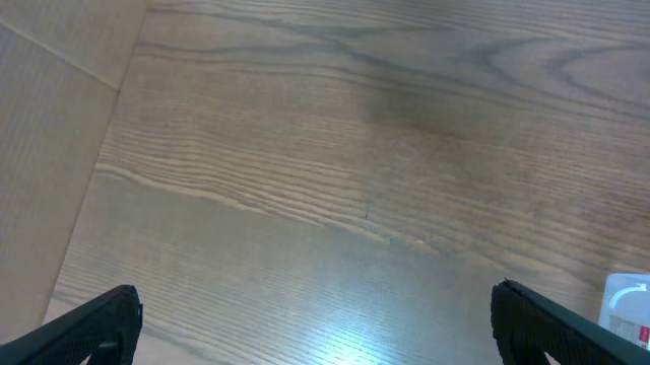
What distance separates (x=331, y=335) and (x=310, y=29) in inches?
16.23

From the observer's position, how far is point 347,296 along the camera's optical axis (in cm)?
39.6

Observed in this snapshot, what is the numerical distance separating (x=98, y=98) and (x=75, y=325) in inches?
21.08

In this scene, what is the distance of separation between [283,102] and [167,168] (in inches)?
7.73

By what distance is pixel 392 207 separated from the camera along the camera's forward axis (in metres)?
0.406

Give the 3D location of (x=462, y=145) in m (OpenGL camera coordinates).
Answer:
(0.165, 0.046, -0.403)

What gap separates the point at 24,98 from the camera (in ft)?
1.311

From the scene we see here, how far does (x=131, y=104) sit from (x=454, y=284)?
530 millimetres

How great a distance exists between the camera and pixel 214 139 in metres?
0.472

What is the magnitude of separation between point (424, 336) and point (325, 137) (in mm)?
269

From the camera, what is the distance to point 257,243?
0.431m

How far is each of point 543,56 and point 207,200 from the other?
1.550ft

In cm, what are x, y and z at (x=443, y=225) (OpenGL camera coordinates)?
(13.7, -5.0, -39.0)

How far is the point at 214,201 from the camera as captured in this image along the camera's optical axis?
1.488 ft

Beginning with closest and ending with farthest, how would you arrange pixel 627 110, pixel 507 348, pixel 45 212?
1. pixel 507 348
2. pixel 627 110
3. pixel 45 212

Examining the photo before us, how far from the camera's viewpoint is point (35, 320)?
465mm

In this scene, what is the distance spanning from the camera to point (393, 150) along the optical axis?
1.373 ft

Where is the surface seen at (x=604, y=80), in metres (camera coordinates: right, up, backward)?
(0.326, 0.121, -0.384)

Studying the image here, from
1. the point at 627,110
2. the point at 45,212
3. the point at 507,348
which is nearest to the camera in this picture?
the point at 507,348

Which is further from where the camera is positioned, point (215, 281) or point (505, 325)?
point (215, 281)

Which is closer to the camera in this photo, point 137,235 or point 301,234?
point 301,234

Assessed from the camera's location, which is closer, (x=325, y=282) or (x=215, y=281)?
(x=325, y=282)

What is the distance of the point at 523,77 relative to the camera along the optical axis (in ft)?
1.322
